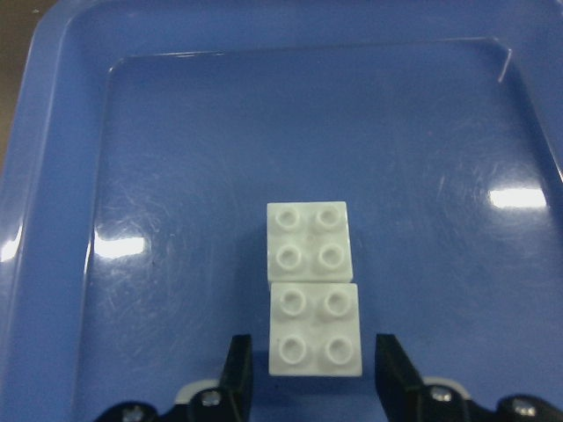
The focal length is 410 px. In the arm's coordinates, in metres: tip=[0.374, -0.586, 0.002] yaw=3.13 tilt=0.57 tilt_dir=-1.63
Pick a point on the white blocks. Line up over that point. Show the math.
White blocks: at (310, 288)
Where the gripper would land: (313, 358)
Error right in the image: about -0.002 m
Error up in the image: about 0.022 m
Image right, in the arm's axes = (cos(yaw), sin(yaw)) = (cos(3.13), sin(3.13)) = (-1.000, 0.012)
Image up, in the arm's axes = (-sin(yaw), cos(yaw)) = (-0.012, -1.000)
Move = error right * image right + error up * image up = -0.002 * (-1.000, 0.012) + 0.022 * (-0.012, -1.000) = (0.002, -0.022) m
Target = tip + move = (0.374, -0.586) + (0.002, -0.022) = (0.376, -0.608) m
Distance to move = sqrt(0.002^2 + (-0.022)^2) = 0.022 m
Lined up to begin with (within 0.02 m)? 0.022 >= 0.02, so no
